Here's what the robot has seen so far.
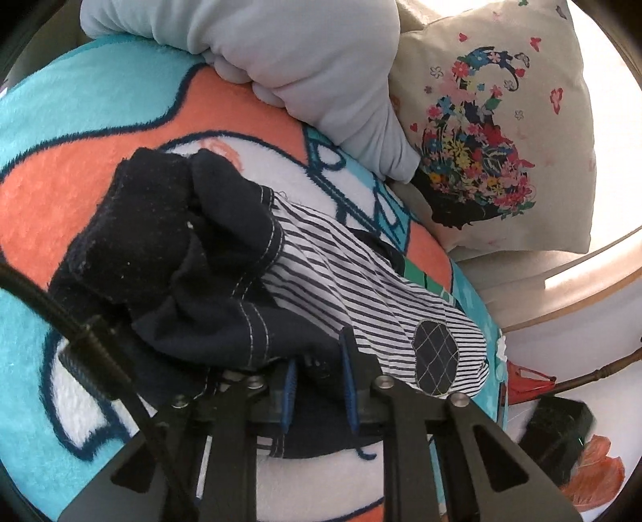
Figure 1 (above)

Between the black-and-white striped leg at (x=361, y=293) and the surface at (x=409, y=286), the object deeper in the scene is the surface at (x=409, y=286).
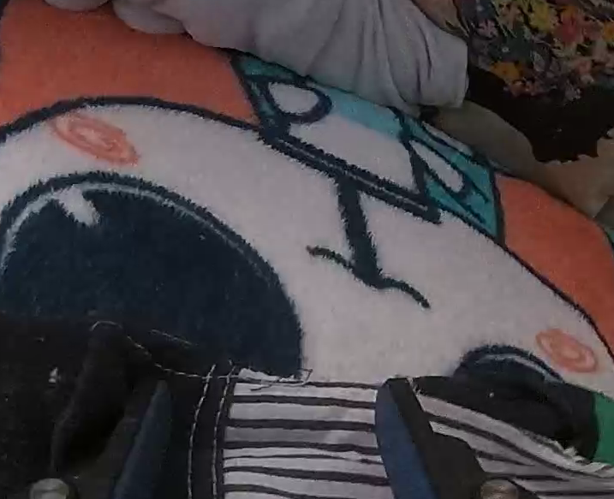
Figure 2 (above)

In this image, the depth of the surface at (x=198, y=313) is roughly 15.6 cm.
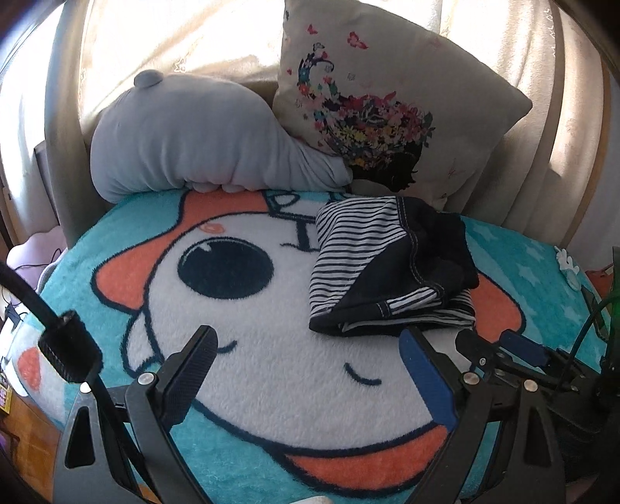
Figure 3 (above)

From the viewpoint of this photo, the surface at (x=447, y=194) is 34.9 cm away.
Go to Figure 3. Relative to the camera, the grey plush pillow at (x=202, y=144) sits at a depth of 26.0 cm.
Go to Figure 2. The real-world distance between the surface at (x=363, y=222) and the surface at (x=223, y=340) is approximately 9.3 cm.
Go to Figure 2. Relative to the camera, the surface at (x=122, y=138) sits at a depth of 18.9 cm.
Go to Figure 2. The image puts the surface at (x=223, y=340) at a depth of 15.4 cm.
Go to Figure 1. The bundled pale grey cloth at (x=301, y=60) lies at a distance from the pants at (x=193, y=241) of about 15.7 cm.
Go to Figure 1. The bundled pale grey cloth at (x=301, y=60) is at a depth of 13.5 cm.
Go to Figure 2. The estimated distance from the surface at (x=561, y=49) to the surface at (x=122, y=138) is 22.0 cm.
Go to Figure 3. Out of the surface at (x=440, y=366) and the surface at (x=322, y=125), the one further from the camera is the surface at (x=322, y=125).
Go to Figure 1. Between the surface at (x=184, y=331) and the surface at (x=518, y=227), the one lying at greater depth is the surface at (x=518, y=227).
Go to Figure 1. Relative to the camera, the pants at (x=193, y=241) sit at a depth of 8.6 cm.
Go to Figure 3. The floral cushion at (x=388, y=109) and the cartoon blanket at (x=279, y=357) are 28.4 cm apart.
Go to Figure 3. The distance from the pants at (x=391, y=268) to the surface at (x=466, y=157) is 23.6 cm.
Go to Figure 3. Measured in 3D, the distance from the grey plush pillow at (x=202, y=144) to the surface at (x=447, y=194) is 38.8 cm.
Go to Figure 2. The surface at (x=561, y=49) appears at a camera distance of 24.0 cm.
